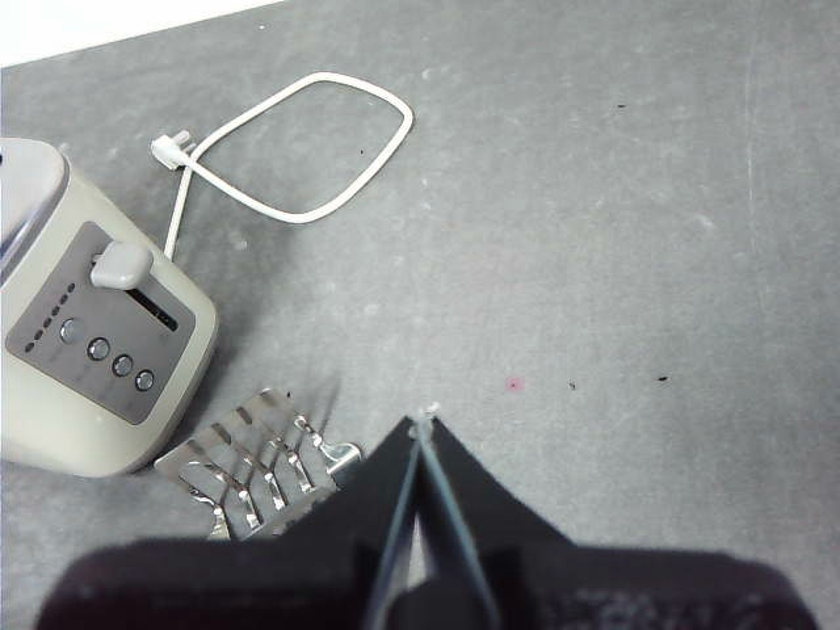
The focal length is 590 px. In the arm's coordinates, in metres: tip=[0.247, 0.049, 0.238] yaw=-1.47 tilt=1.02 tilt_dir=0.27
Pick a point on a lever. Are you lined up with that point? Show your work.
Lever: pixel (122, 265)
Going straight down, the gripper lands at: (536, 609)
Offset right in the picture ≈ -0.195 m
Offset up in the picture ≈ 0.152 m
Picture right, in the arm's axes = (cos(yaw), sin(yaw)) = (cos(-1.47), sin(-1.47)) = (0.101, -0.995)
Picture up, in the arm's axes = (-sin(yaw), cos(yaw)) = (0.995, 0.101)
Move = offset right × picture right + offset up × picture up = -0.195 × (0.101, -0.995) + 0.152 × (0.995, 0.101) = (0.132, 0.209) m
Goal = tip + move = (0.247, 0.049) + (0.132, 0.209) = (0.379, 0.258) m
Distance to move = √(0.132² + 0.209²) = 0.247 m
Lined up (within 0.02 m)? 0.247 ≥ 0.02, so no
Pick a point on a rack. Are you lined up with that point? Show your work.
Rack: pixel (256, 460)
Going straight down, the gripper lands at: (536, 609)
Offset right in the picture ≈ -0.168 m
Offset up in the picture ≈ 0.088 m
Picture right, in the arm's axes = (cos(yaw), sin(yaw)) = (cos(-1.47), sin(-1.47)) = (0.101, -0.995)
Picture up, in the arm's axes = (-sin(yaw), cos(yaw)) = (0.995, 0.101)
Move = offset right × picture right + offset up × picture up = -0.168 × (0.101, -0.995) + 0.088 × (0.995, 0.101) = (0.071, 0.176) m
Goal = tip + move = (0.247, 0.049) + (0.071, 0.176) = (0.318, 0.225) m
Distance to move = √(0.071² + 0.176²) = 0.190 m
Lined up (within 0.02 m)? 0.190 ≥ 0.02, so no
